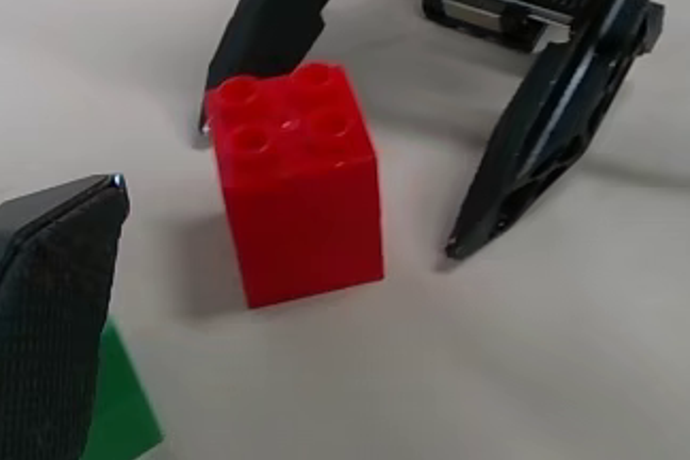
the red cube at (290,133) est. width = 1.1 inches
the red cube at (290,133) max extent = 1.8 inches
measured depth of the red cube at (290,133) = 6.3 inches
